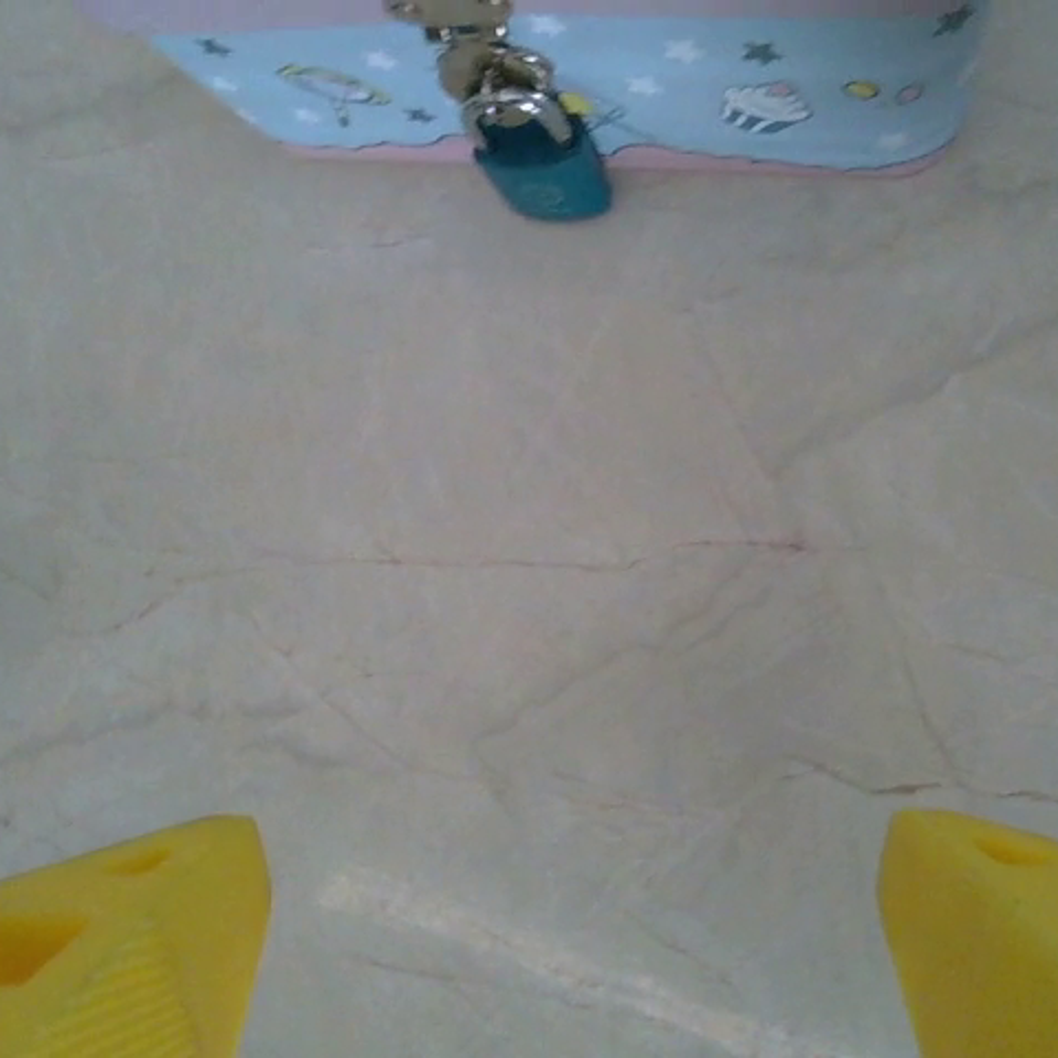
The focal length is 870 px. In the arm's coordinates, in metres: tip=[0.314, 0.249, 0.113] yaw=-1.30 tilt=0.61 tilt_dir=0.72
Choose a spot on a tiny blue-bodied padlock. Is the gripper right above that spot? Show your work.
Tiny blue-bodied padlock: at (549, 177)
Going straight down, the gripper lands at: (703, 729)
Gap right in the picture ≈ -0.025 m
Gap up in the picture ≈ 0.118 m
Picture right, in the arm's axes = (cos(yaw), sin(yaw)) = (cos(-1.30), sin(-1.30)) = (0.267, -0.964)
Picture up, in the arm's axes = (-sin(yaw), cos(yaw)) = (0.964, 0.267)
Move = gap right × picture right + gap up × picture up = -0.025 × (0.267, -0.964) + 0.118 × (0.964, 0.267) = (0.107, 0.056) m
Target = tip + move = (0.314, 0.249) + (0.107, 0.056) = (0.421, 0.305) m
Distance to move = √(0.107² + 0.056²) = 0.121 m
Lined up (within 0.02 m)? 0.121 ≥ 0.02, so no
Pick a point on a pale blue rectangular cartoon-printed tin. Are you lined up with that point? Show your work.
Pale blue rectangular cartoon-printed tin: at (765, 100)
Going straight down, the gripper lands at: (703, 729)
Gap right in the picture ≈ 0.020 m
Gap up in the picture ≈ 0.120 m
Picture right, in the arm's axes = (cos(yaw), sin(yaw)) = (cos(-1.30), sin(-1.30)) = (0.267, -0.964)
Picture up, in the arm's axes = (-sin(yaw), cos(yaw)) = (0.964, 0.267)
Move = gap right × picture right + gap up × picture up = 0.020 × (0.267, -0.964) + 0.120 × (0.964, 0.267) = (0.121, 0.013) m
Target = tip + move = (0.314, 0.249) + (0.121, 0.013) = (0.435, 0.262) m
Distance to move = √(0.121² + 0.013²) = 0.122 m
Lined up (within 0.02 m)? 0.122 ≥ 0.02, so no
